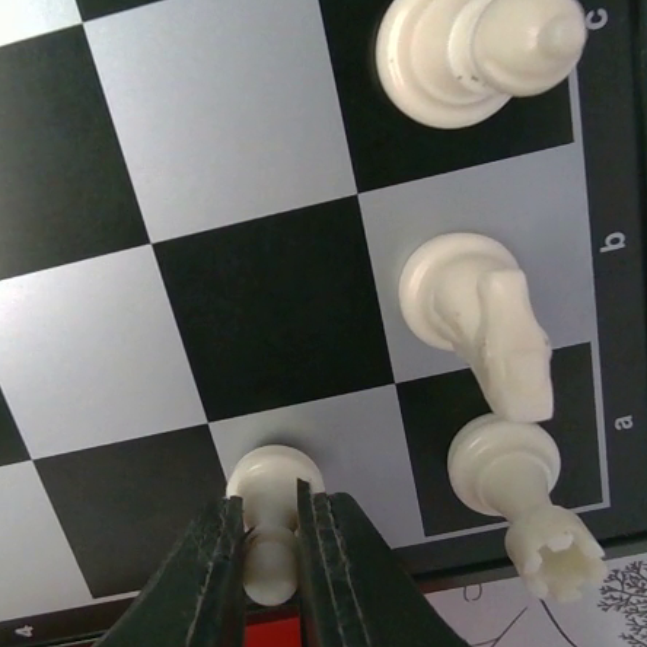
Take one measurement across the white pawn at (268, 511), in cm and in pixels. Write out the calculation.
Physical size ≈ 2.4 cm
Edges: (246, 594), (286, 446)
Apparent size = √((286 - 246)² + (594 - 446)²) = 153 px
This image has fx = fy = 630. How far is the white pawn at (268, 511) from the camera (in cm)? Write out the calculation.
Depth = focal length × physical size / apparent size = 630 × 2.4 / 153 = 9.9 cm
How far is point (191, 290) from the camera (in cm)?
9.7
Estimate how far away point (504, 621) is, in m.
0.14
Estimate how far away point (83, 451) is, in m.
0.11
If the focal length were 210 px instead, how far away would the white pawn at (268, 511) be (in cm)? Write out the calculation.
Depth = focal length × physical size / apparent size = 210 × 2.4 / 153 = 3.3 cm
